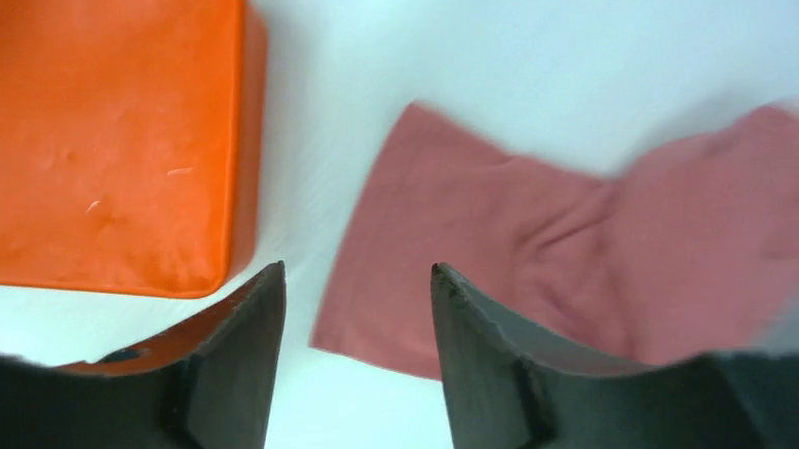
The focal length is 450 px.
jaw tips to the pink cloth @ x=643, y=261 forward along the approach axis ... 6 cm
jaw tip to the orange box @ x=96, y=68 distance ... 19 cm
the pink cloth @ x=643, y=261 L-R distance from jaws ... right by 17 cm
